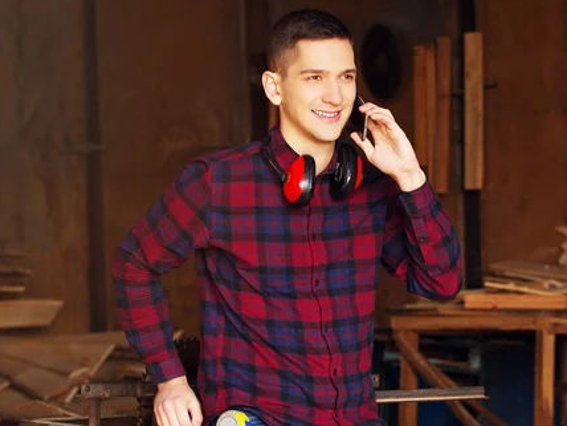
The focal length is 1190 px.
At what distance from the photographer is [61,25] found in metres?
10.1

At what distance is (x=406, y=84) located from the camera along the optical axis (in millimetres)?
8620

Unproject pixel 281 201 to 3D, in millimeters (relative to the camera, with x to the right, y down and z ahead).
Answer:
(-6, -34, 3396)

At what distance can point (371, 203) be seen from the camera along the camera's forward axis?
350cm

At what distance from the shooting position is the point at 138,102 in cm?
973

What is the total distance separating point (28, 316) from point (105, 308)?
0.80m

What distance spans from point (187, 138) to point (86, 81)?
119 centimetres

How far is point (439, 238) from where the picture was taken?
3.37m

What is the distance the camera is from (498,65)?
8.24 meters

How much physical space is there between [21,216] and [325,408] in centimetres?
743

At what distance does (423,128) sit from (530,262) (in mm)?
1206

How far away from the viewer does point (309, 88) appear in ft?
11.0

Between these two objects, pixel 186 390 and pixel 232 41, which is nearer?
pixel 186 390

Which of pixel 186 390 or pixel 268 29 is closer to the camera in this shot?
pixel 186 390

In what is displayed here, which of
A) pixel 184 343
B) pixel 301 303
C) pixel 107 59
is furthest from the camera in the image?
pixel 107 59

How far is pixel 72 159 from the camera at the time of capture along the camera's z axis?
10097 mm

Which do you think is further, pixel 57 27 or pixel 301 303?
pixel 57 27

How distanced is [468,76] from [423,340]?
6.19 feet

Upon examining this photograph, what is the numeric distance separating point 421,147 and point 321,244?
5093 millimetres

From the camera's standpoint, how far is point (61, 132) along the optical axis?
10130mm

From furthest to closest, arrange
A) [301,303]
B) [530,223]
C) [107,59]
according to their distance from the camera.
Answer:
[107,59] > [530,223] > [301,303]

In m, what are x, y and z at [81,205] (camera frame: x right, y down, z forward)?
(-1.70, -0.07, 10.07)

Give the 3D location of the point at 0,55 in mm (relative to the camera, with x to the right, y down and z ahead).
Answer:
(-2447, -1365, 10359)
